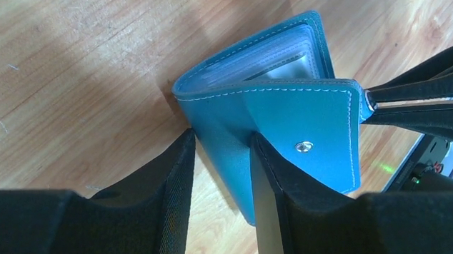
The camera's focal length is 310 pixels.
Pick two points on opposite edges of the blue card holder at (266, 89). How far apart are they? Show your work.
Physical size ≈ 7.4 cm
Edges: (212, 162), (356, 82)
Apparent size = √((356 − 212)² + (162 − 82)²) = 165 px
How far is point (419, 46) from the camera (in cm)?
28.8
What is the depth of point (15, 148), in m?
0.110
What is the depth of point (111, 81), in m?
0.124
